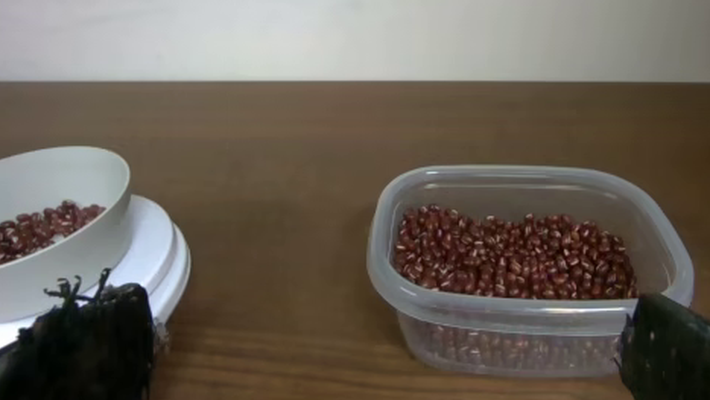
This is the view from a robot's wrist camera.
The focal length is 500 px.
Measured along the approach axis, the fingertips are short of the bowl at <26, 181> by 21 cm.
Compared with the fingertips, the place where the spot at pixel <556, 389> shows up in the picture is lower.
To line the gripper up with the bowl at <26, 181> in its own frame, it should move 25 cm left and 9 cm down.
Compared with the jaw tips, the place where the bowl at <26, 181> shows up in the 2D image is higher.
